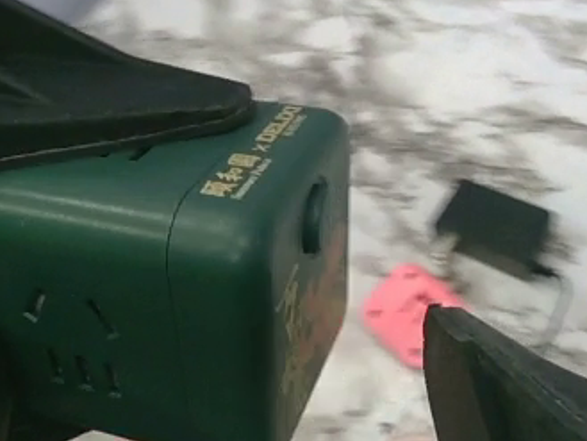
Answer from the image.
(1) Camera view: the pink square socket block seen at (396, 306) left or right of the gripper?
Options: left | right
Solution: right
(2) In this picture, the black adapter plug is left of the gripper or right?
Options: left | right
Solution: right
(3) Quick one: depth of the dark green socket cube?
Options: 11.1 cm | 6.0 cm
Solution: 11.1 cm
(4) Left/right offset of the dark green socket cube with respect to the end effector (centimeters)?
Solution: left by 0.9 cm
